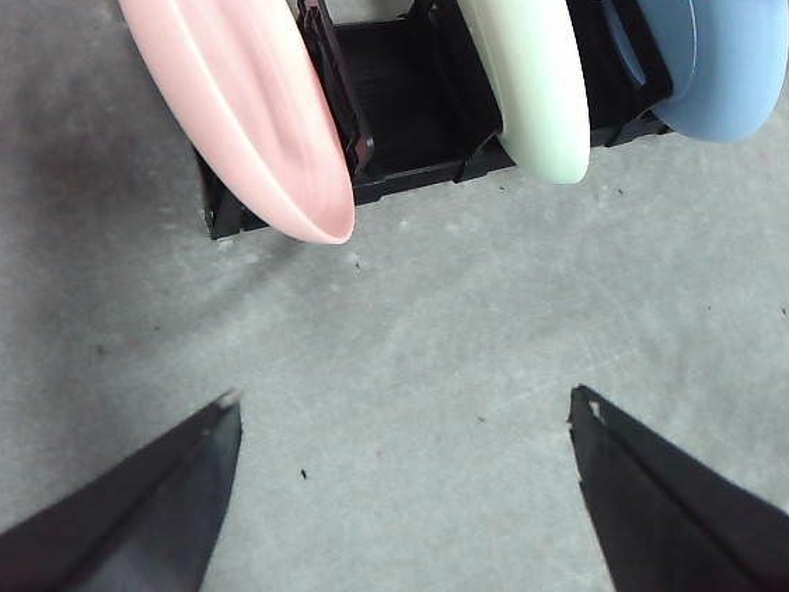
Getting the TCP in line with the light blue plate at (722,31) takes 0.173 meters to the right and 0.063 meters up.
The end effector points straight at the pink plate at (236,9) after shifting 0.086 meters to the left and 0.075 meters up.
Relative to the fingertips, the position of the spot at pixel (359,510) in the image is lower.
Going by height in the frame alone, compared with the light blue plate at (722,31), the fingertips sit lower.
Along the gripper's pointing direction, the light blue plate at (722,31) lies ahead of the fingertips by 0.270 meters.
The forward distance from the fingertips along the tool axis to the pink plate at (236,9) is 0.234 meters.
